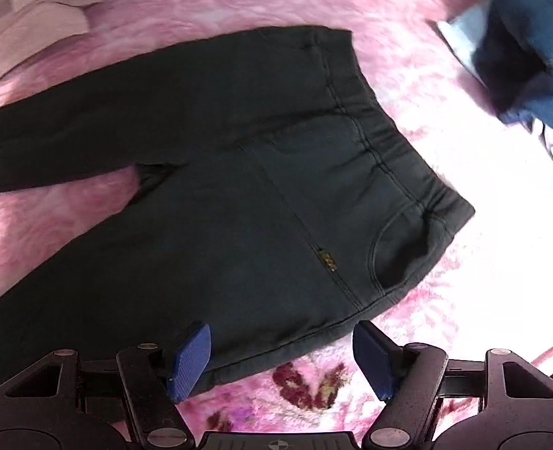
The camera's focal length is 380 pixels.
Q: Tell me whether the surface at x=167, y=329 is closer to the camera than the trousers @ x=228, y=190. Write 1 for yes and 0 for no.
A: 1
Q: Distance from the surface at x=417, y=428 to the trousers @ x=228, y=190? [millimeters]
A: 339 mm
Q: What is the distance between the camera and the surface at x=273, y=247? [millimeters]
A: 349 mm
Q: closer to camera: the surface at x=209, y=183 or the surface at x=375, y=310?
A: The surface at x=375, y=310
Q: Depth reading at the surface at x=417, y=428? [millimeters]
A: 59 mm
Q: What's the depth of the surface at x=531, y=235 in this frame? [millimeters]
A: 356 mm
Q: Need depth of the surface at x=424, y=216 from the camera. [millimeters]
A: 360 mm
